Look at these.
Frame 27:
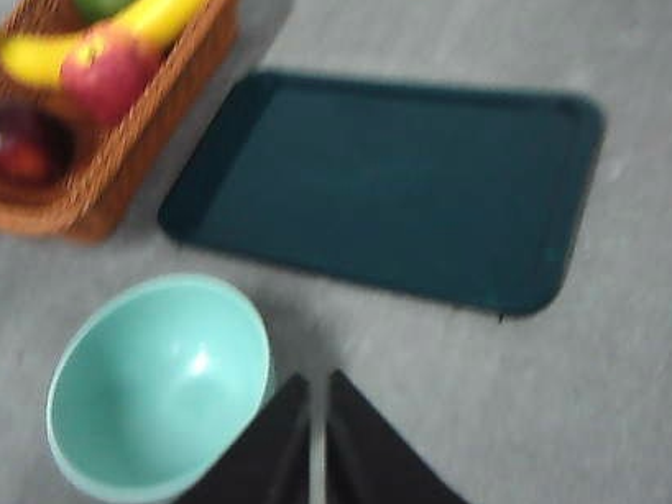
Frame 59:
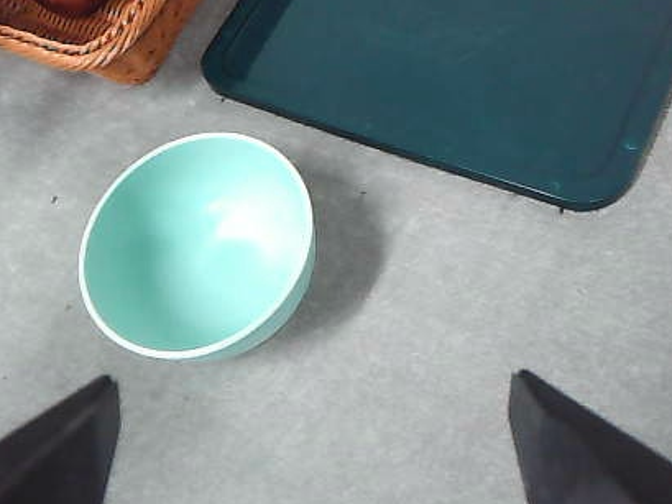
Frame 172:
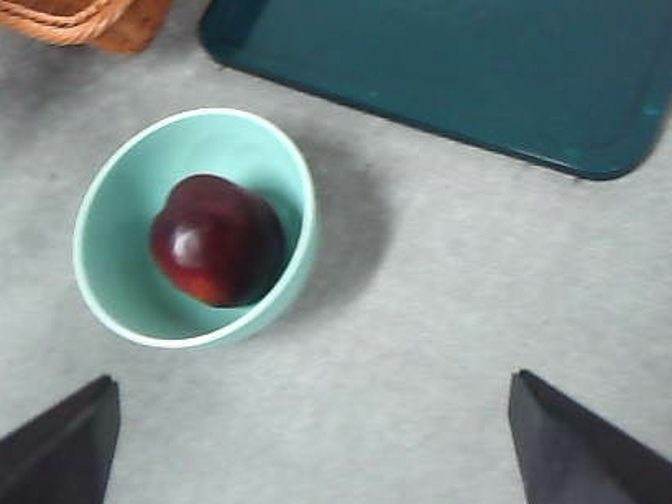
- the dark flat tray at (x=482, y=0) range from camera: 402mm
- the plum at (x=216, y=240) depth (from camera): 327mm
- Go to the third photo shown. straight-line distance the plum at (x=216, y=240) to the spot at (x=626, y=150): 193mm
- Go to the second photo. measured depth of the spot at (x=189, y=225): 398mm
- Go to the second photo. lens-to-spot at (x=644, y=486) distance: 86mm
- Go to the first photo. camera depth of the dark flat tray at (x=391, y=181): 474mm
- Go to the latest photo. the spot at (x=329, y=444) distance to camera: 343mm
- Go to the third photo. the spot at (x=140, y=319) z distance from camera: 333mm
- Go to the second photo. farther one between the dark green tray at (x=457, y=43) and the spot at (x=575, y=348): the dark green tray at (x=457, y=43)
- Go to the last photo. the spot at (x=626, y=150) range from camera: 347mm
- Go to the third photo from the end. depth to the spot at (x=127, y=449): 390mm
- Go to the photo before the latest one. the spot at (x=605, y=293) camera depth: 353mm
